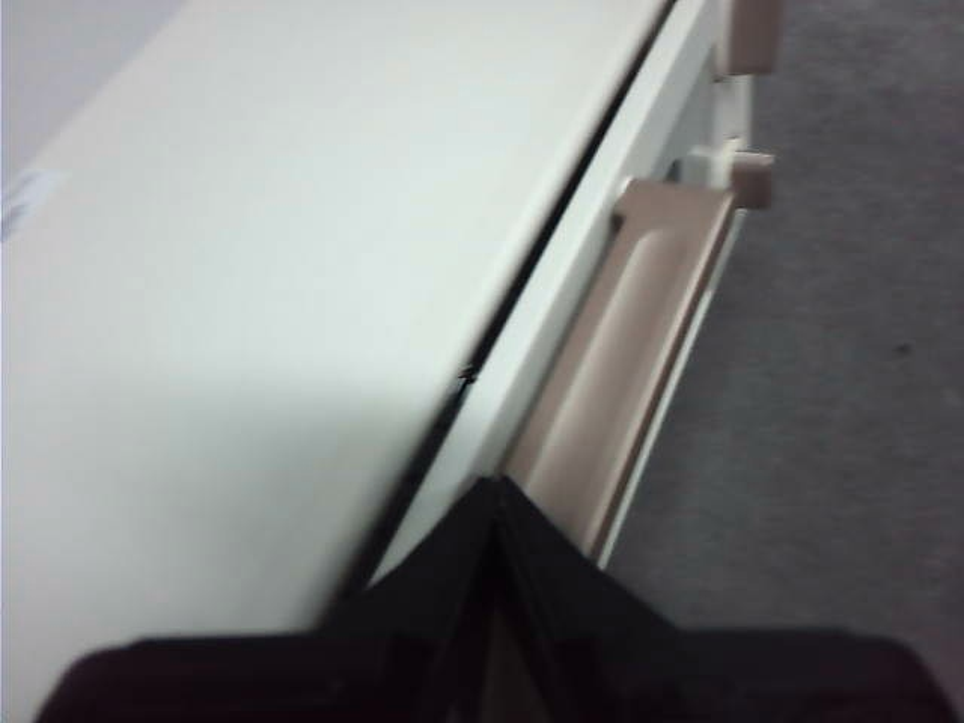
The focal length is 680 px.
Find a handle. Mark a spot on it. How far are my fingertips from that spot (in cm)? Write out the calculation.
Where the fingertips would meet: at (499, 526), depth ≈ 12.3 cm
Handle: at (574, 452), depth ≈ 13.6 cm
Forward = object depth − fingertip depth = 13.6 − 12.3 = 1.3 cm
Right of the fingertips ≈ 1.5 cm
Down from the fingertips ≈ -1.2 cm
Total distance = √(forward² + right² + down²) = √(1.3² + 1.5² + (-1.2)²) = 2.3 cm
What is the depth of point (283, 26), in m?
0.221
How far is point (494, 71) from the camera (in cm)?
18.0
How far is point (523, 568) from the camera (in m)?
0.094
